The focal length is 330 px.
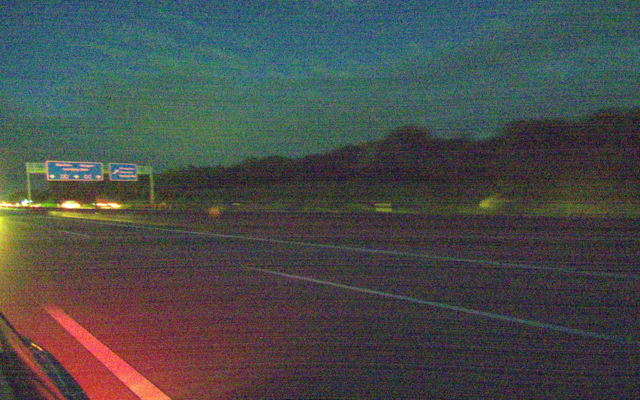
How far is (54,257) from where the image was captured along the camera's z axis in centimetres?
955

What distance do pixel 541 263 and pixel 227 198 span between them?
56396 mm

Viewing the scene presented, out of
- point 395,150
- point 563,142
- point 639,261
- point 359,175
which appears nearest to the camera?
point 639,261

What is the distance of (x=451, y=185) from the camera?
33141mm

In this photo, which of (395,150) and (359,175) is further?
(359,175)

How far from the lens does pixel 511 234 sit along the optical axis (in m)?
8.65

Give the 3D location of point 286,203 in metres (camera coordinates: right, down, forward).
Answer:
(-3.99, 0.60, 45.73)

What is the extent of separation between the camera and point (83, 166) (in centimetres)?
6645

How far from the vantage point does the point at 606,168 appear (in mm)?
25862

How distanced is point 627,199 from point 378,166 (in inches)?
907

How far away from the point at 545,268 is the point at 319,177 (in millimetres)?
48491

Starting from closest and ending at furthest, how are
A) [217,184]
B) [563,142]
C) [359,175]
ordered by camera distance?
[563,142] → [359,175] → [217,184]

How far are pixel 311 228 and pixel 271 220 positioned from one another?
246 cm

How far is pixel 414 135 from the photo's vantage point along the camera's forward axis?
140ft

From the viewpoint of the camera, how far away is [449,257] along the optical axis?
26.6 ft

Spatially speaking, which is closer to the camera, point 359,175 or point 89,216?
point 89,216

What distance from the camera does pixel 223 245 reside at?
11.5m

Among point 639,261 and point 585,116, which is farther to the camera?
point 585,116

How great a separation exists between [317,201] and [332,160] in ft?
33.6

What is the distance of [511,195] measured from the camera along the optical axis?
91.4 ft

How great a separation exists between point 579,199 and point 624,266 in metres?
22.1

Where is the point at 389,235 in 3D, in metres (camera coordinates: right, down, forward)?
(2.43, 1.16, 10.87)

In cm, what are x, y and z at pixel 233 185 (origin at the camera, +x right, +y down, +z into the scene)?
(-1761, -273, 7201)
